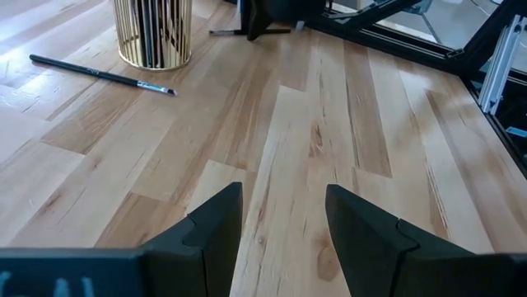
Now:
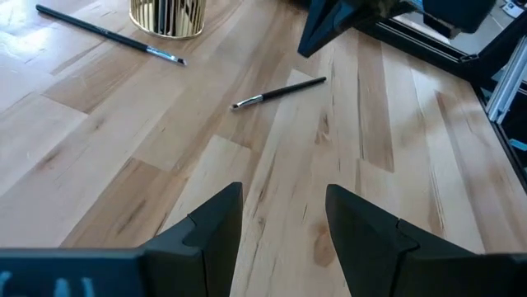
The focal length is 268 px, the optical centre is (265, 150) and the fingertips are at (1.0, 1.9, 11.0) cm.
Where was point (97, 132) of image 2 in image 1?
[95, 171]
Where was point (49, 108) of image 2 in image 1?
[48, 153]
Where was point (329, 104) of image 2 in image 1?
[320, 115]
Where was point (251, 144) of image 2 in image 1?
[246, 165]
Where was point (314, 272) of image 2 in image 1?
[319, 287]
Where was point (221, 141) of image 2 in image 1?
[216, 166]
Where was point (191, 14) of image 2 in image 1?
[177, 44]
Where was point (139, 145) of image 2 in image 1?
[137, 179]
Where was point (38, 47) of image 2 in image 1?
[34, 95]
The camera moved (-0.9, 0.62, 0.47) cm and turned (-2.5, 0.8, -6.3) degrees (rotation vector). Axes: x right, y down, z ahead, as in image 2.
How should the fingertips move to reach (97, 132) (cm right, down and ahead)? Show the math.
Match in image 1: (95, 171)
Lens distortion: small
With the camera's turn undone = (95, 171) rotated by (2.5, -0.8, 6.3) degrees = (89, 140)
Shift in x = 89 - 97 = -8 px, too small to triangulate
Depth: about 19.2 cm
Right of the camera: about -12.2 cm
Down from the camera: about -1.3 cm
Offset = (right, down, depth) - fingertips = (-12.2, -1.3, 19.2) - (1.0, 1.9, 11.0) = (-13.2, -3.2, 8.2) cm
Between the fingers? no
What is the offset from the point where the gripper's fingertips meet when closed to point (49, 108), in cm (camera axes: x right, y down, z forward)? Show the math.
Match in image 1: (48, 153)
Lens distortion: small
With the camera's turn undone = (48, 153) rotated by (2.5, -0.8, 6.3) degrees = (43, 117)
Shift in y = 117 - 108 = 9 px, too small to triangulate
Depth: about 19.2 cm
Right of the camera: about -15.7 cm
Down from the camera: about -3.1 cm
Offset = (right, down, depth) - fingertips = (-15.7, -3.1, 19.2) - (1.0, 1.9, 11.0) = (-16.7, -5.0, 8.2) cm
Between the fingers? no
